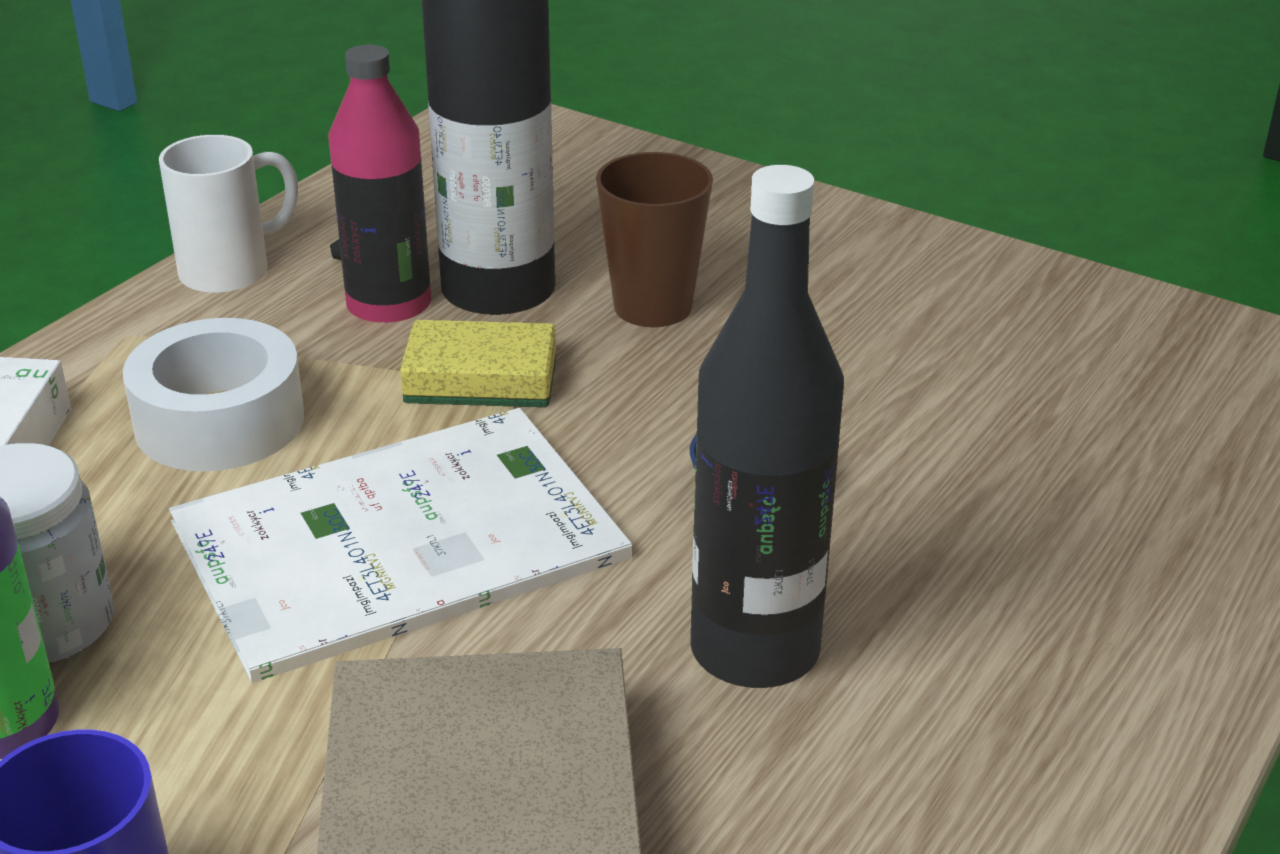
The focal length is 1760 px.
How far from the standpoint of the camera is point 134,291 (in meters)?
1.345

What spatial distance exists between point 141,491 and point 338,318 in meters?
0.236

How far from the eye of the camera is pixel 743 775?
3.086ft

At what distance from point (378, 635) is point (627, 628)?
0.476ft

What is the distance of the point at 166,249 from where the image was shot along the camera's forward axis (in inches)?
102.94

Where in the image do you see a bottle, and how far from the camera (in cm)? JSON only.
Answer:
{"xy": [379, 195], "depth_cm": 125.0}

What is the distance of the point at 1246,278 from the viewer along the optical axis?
2.566 metres

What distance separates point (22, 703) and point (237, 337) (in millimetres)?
346

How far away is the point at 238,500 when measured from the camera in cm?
111.4

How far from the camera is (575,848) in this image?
84.2cm

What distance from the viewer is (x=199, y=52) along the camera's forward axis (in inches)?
126.15

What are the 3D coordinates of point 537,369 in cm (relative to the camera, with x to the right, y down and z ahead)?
(-7.0, -3.9, 120.6)

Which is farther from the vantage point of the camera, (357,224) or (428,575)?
(357,224)

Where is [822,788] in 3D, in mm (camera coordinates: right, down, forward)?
(97, 192, 933)

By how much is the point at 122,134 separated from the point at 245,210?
1.733 metres

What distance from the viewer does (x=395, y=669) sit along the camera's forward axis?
943mm

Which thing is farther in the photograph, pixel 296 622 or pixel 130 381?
pixel 130 381

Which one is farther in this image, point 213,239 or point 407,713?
point 213,239
